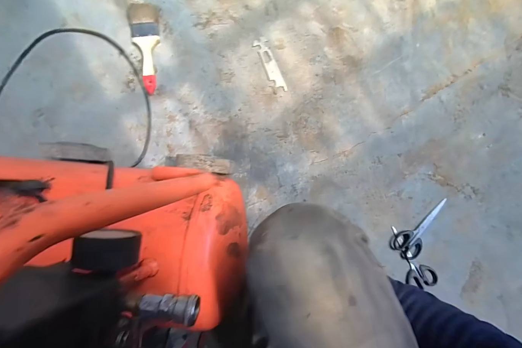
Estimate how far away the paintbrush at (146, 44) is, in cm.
57.8
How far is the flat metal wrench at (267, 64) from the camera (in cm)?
57.8
